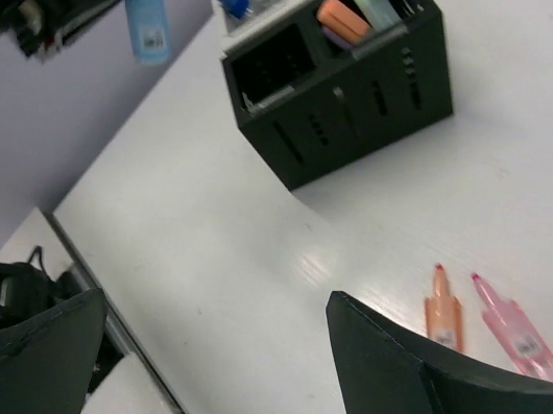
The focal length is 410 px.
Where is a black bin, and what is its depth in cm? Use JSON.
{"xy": [317, 104], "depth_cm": 37.4}
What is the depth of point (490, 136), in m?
0.389
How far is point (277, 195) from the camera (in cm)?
49.1
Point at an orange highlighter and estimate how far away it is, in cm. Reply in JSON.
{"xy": [442, 307], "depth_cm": 34.3}
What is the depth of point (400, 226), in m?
0.400
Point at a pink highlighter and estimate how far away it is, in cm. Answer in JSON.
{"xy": [507, 322], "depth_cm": 31.5}
